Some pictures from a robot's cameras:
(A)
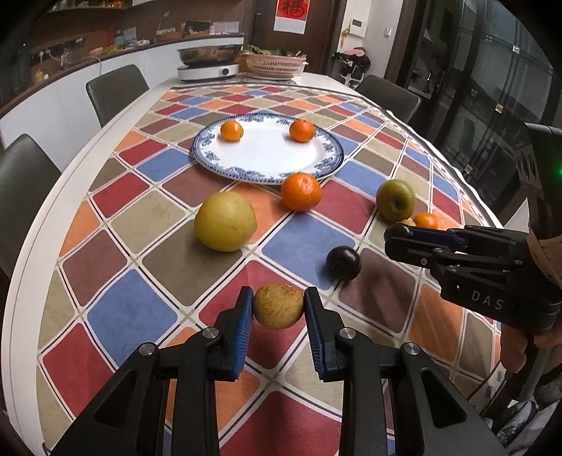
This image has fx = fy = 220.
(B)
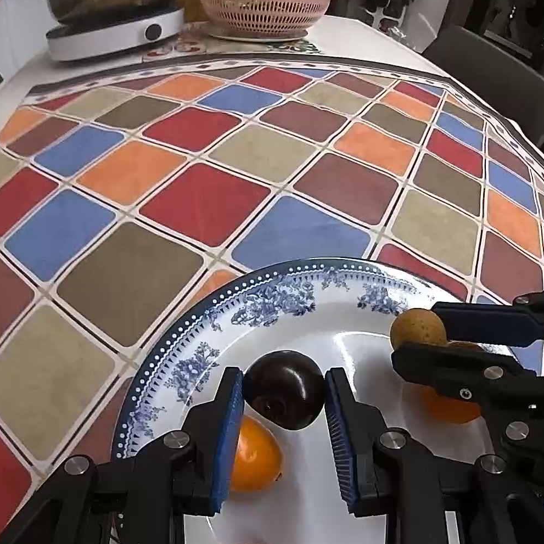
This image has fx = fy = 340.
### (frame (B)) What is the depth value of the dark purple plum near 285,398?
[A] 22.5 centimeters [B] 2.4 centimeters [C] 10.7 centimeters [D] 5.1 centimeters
C

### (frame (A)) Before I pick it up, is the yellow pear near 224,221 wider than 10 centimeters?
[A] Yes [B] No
B

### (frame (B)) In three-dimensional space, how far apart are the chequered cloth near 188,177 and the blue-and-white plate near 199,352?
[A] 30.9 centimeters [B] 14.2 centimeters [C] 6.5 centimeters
B

